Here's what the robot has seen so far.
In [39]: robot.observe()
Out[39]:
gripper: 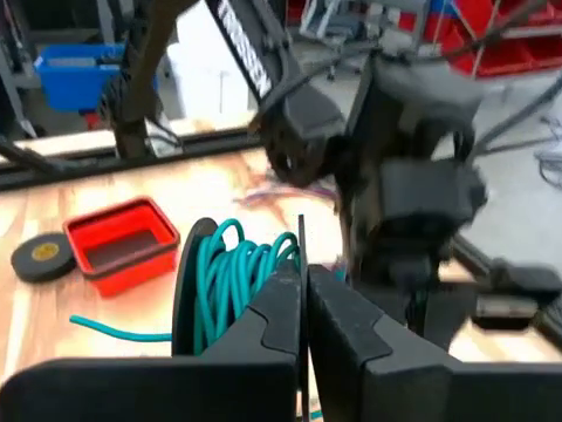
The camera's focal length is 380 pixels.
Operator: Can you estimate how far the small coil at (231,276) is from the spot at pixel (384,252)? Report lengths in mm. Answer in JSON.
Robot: {"value_mm": 147}
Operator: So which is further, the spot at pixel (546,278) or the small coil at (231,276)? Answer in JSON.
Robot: {"value": "spot at pixel (546,278)"}
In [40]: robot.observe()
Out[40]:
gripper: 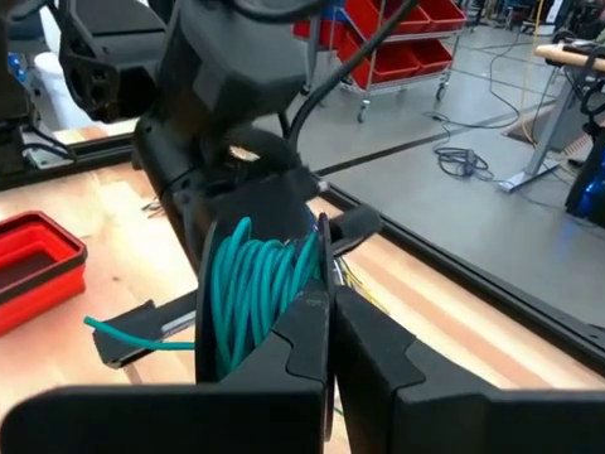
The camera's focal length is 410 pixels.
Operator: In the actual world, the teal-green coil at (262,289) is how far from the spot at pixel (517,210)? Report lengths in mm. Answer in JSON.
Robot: {"value_mm": 2450}
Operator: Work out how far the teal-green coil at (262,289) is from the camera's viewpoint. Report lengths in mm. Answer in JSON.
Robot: {"value_mm": 107}
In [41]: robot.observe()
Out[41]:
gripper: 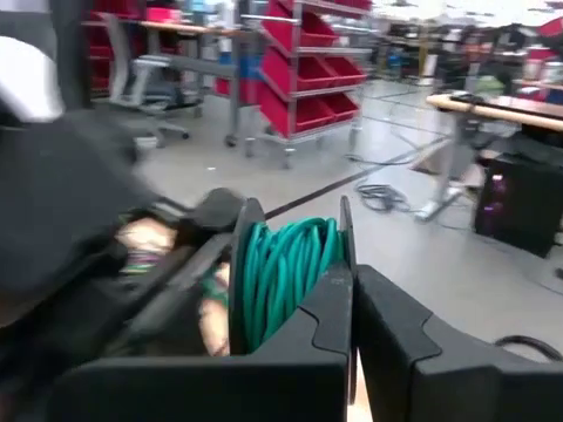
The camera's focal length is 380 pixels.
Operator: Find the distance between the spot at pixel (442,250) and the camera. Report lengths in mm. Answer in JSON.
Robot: {"value_mm": 2095}
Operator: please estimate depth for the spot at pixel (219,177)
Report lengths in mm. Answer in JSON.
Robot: {"value_mm": 2948}
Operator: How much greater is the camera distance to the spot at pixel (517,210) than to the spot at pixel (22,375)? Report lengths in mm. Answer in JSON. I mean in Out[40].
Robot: {"value_mm": 1910}
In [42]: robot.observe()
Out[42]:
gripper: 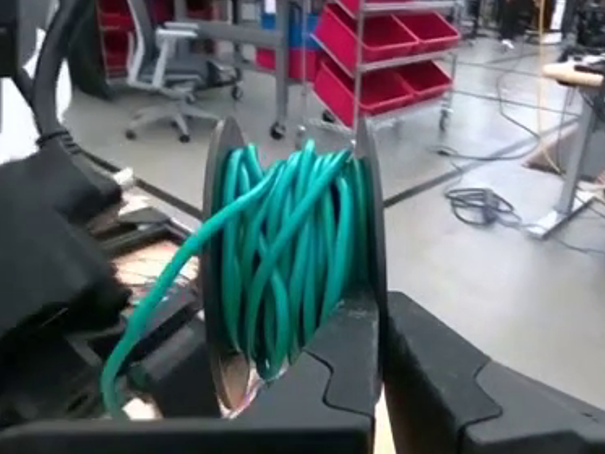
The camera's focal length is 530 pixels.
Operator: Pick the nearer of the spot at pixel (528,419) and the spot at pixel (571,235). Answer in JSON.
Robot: {"value": "spot at pixel (528,419)"}
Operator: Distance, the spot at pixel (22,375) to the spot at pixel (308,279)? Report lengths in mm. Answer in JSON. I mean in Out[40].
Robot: {"value_mm": 355}
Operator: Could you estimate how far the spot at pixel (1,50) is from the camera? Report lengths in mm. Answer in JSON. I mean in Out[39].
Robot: {"value_mm": 2062}
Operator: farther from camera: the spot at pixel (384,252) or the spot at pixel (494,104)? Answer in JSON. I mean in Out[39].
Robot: {"value": "spot at pixel (494,104)"}
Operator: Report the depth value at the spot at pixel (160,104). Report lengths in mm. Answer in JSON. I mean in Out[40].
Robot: {"value_mm": 232}
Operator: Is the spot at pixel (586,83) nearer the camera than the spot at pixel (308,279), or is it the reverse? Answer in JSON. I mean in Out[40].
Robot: {"value": "spot at pixel (308,279)"}
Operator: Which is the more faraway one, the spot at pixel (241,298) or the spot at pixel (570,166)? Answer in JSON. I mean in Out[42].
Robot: {"value": "spot at pixel (570,166)"}
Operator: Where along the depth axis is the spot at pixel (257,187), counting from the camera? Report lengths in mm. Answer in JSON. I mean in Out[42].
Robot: {"value_mm": 107}
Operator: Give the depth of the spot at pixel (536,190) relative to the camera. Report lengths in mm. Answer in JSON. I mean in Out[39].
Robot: {"value_mm": 2151}
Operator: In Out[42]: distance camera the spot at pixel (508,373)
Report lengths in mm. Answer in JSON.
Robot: {"value_mm": 69}
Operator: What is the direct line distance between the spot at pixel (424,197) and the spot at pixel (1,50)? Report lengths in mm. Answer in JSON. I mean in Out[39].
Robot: {"value_mm": 2638}
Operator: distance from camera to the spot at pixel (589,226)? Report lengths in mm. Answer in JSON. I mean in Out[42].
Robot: {"value_mm": 2513}
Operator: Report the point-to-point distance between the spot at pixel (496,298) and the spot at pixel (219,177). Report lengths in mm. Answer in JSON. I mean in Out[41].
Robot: {"value_mm": 2044}
